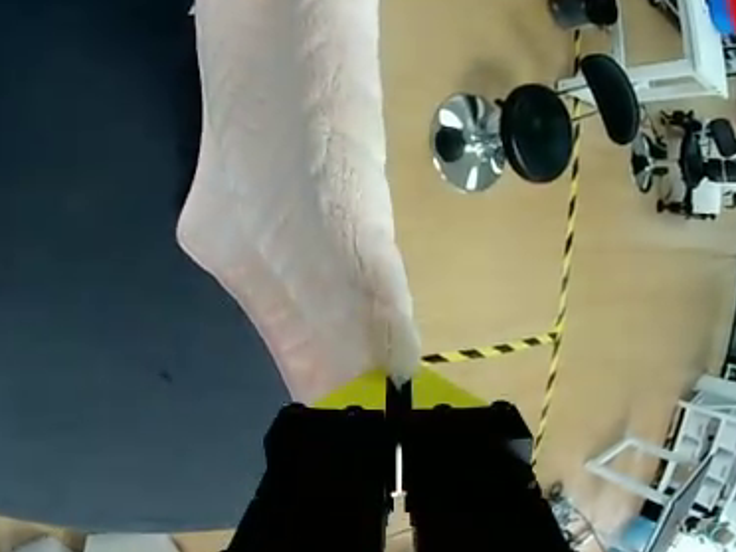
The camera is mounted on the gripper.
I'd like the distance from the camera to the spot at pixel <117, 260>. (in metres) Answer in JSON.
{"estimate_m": 0.392}
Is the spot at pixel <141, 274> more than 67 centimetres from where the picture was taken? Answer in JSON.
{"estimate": false}
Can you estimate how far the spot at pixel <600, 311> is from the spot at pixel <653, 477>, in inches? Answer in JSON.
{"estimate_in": 97.8}
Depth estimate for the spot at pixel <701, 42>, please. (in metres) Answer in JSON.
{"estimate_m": 0.981}
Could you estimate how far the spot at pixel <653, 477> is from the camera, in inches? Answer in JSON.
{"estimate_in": 116.4}
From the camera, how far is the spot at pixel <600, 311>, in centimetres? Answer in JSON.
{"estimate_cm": 200.6}
